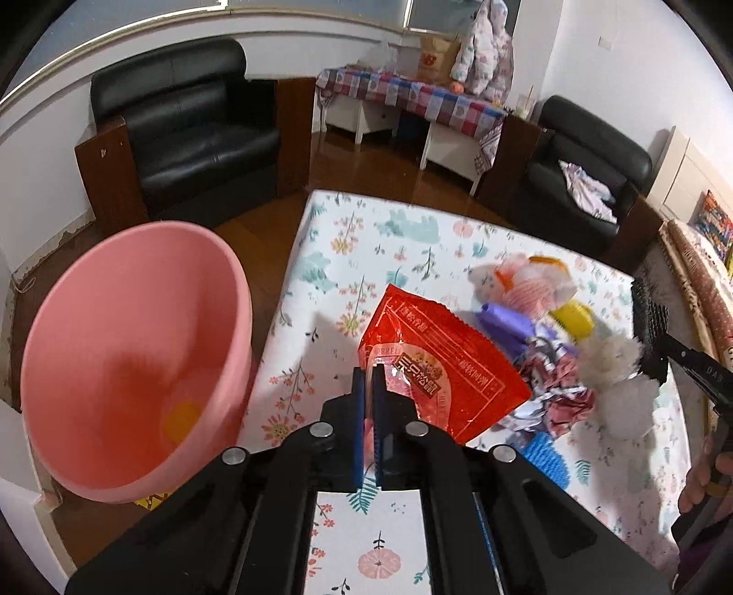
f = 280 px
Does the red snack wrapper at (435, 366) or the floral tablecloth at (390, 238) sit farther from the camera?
the floral tablecloth
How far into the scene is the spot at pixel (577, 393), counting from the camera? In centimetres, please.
about 15.5 cm
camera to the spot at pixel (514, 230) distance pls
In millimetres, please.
about 1261 mm
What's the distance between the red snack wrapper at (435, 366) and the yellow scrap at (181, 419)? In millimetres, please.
about 275 mm
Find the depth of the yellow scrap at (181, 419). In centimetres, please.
about 23.8 cm
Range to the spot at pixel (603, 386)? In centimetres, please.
about 17.2 cm
